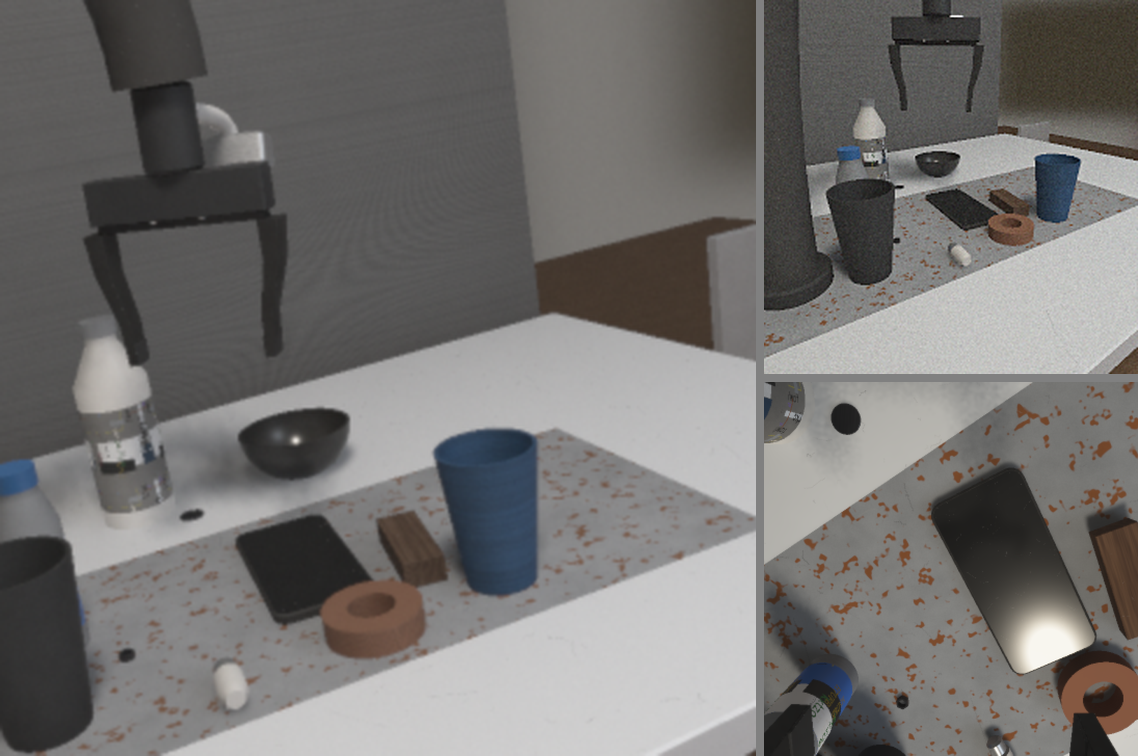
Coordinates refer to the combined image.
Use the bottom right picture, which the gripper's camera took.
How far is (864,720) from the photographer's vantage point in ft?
1.121

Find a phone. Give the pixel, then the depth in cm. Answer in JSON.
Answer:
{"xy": [1014, 571], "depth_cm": 28.5}

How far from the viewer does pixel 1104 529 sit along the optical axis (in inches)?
10.62

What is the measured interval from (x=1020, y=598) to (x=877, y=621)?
0.118 m

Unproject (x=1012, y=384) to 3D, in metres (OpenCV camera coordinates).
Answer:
(0.043, -0.128, 0.260)

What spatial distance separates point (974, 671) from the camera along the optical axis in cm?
31.9

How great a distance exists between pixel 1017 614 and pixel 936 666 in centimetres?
8.3

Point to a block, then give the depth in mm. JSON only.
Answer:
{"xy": [1127, 577], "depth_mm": 265}

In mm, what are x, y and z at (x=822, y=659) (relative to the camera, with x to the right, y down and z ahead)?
(-104, 74, 318)

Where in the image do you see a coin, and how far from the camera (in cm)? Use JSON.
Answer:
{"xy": [845, 418], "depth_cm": 27.6}

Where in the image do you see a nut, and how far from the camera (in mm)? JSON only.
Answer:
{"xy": [902, 699], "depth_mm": 327}

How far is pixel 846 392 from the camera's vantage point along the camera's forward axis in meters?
0.273

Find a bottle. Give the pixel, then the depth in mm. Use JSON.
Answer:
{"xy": [814, 689], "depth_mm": 279}

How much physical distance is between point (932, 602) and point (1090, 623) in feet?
0.413

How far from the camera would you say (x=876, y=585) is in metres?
0.308

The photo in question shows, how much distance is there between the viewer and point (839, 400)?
275mm

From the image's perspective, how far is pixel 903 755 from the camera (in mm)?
345

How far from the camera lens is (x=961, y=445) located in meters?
0.274
